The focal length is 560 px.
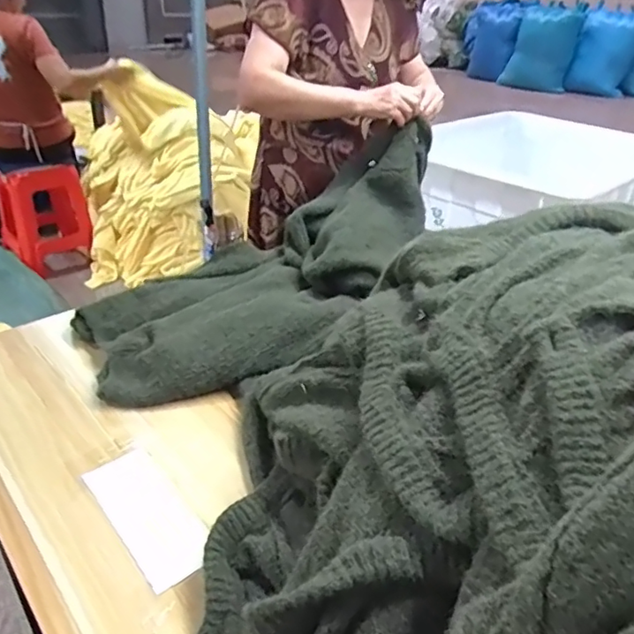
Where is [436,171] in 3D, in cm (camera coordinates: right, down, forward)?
(37.0, -44.9, 171.6)

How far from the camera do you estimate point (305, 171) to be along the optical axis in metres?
1.157

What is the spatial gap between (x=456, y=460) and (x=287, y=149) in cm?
86.8

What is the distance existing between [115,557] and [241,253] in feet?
1.899

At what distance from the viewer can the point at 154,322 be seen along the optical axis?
85.4 centimetres

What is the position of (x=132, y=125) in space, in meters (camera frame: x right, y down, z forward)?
(-0.754, -0.783, 2.274)

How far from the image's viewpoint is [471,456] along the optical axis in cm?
43.0

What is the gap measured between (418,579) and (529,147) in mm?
2133

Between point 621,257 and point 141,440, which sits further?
point 141,440

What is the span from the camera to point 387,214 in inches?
40.15

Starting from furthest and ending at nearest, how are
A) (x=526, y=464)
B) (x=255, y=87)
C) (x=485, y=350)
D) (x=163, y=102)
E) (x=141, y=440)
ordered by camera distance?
1. (x=163, y=102)
2. (x=255, y=87)
3. (x=141, y=440)
4. (x=485, y=350)
5. (x=526, y=464)

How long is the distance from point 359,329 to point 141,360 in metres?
0.343

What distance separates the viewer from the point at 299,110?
40.68 inches

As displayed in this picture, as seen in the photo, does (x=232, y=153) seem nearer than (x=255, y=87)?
No

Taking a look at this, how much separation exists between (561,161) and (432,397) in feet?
6.373

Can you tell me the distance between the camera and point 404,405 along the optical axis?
50.5cm

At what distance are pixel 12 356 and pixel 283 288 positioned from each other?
437 mm

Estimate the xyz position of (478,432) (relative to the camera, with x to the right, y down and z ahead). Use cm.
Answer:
(12.8, 9.1, 44.1)

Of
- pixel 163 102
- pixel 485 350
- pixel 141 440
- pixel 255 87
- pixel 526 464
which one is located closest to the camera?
pixel 526 464

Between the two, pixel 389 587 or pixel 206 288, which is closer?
pixel 389 587

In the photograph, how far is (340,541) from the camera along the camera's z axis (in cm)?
46.2

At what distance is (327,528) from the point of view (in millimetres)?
480

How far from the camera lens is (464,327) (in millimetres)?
515
